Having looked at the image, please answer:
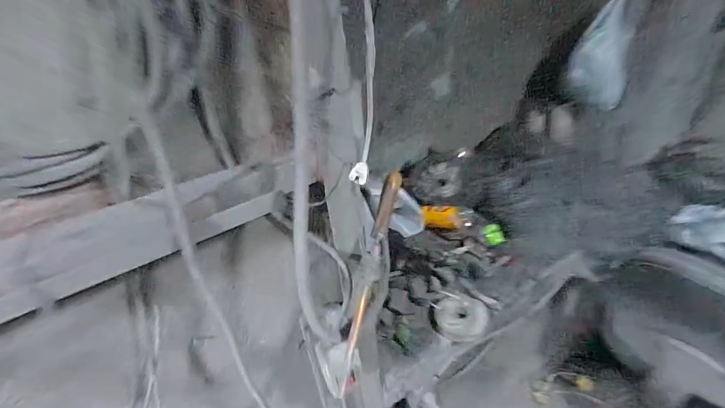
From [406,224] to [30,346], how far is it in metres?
0.624

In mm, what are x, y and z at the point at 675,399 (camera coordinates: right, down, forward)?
(809, 506, 920)

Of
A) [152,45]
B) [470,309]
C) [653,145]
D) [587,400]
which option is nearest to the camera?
[152,45]

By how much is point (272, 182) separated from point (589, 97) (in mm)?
1026

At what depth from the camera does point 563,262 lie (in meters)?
0.928

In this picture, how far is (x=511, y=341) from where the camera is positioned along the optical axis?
49.34 inches

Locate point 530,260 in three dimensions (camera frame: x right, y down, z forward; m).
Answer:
(0.425, 0.143, 0.902)

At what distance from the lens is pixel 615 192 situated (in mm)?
964

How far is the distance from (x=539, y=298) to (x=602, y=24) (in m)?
0.740

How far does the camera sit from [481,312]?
810mm

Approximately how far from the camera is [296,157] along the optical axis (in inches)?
13.84

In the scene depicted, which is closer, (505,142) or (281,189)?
(281,189)

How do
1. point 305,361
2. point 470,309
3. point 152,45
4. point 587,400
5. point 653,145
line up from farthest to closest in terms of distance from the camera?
1. point 587,400
2. point 653,145
3. point 470,309
4. point 305,361
5. point 152,45

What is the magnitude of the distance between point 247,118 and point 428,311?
62.1cm

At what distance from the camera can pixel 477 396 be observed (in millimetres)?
1252

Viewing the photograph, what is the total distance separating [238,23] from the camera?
0.348 m

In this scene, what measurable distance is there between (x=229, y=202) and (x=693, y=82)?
1153 millimetres

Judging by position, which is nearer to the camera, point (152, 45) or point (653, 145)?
point (152, 45)

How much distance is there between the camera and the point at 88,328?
0.420 metres

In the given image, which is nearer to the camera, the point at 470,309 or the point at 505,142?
the point at 470,309

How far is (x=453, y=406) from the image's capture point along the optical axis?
4.113ft

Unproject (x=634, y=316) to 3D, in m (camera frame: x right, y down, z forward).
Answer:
(0.752, 0.310, 0.982)

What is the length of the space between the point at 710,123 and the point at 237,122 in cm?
121.0
